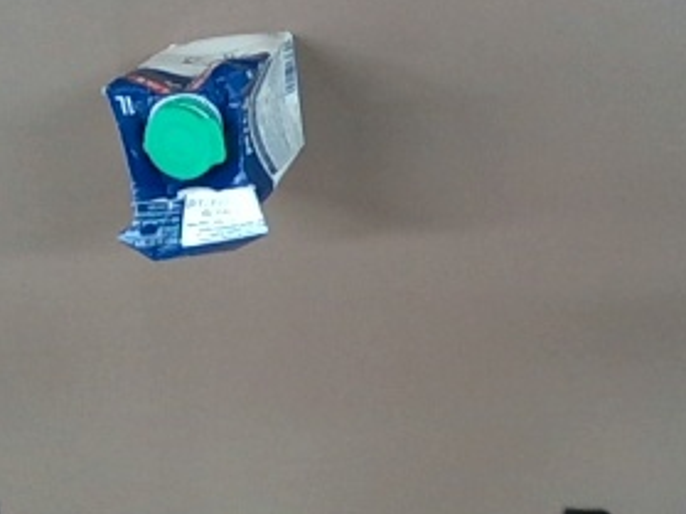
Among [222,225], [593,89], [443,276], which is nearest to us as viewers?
[222,225]

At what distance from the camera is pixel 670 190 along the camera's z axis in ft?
1.945

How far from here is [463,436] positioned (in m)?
0.647

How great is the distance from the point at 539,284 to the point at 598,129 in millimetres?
106

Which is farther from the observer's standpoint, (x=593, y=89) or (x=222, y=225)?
(x=593, y=89)

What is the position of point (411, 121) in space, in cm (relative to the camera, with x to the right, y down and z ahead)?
(4.2, -8.4, 58.1)

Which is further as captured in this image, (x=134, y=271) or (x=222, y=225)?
(x=134, y=271)

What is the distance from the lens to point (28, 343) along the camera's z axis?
0.629 m

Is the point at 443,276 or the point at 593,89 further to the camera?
the point at 443,276

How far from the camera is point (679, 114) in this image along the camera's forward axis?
57.8cm

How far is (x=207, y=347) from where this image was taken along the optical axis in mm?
629

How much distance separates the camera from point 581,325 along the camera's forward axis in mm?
622

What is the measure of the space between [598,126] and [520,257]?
0.096 metres

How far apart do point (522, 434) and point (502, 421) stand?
0.65 inches

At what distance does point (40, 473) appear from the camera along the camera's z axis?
65.9 centimetres

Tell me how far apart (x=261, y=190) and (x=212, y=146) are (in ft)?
0.144

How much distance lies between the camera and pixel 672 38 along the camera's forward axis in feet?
1.849

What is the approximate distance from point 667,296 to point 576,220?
80 millimetres

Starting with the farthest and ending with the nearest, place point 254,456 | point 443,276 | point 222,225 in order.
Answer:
point 254,456, point 443,276, point 222,225

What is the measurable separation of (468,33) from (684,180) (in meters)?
0.166

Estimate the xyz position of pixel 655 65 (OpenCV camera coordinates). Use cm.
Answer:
(19.0, -11.7, 56.9)

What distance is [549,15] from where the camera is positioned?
22.05 inches

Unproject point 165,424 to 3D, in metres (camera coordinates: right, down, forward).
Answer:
(-0.118, 0.111, 0.646)
